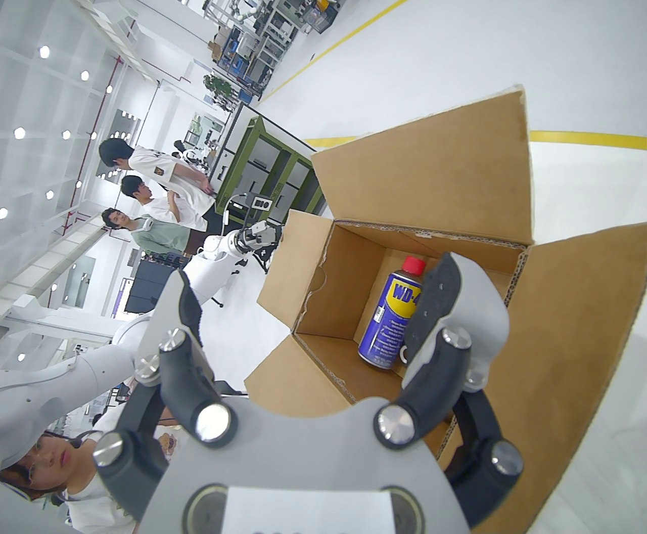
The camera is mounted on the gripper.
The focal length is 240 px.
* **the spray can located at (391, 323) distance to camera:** 0.39 metres.
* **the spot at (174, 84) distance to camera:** 5.49 metres.
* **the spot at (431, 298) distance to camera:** 0.09 metres.
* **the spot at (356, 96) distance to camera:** 2.16 metres.
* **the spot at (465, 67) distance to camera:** 1.26 metres.
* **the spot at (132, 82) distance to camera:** 5.48 metres.
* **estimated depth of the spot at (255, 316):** 2.35 metres.
